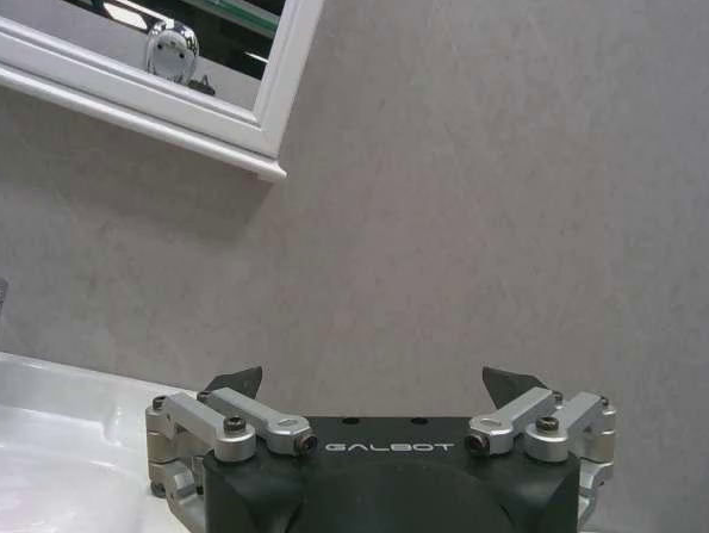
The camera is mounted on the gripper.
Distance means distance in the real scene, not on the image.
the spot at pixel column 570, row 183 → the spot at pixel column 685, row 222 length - 26.6 cm
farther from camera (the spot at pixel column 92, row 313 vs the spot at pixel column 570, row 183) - The spot at pixel column 570, row 183
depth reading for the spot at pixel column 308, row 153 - 70.8 cm
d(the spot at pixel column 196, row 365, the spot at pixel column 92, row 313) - 16.7 cm
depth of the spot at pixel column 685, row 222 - 88.3 cm
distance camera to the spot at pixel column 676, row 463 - 99.8 cm
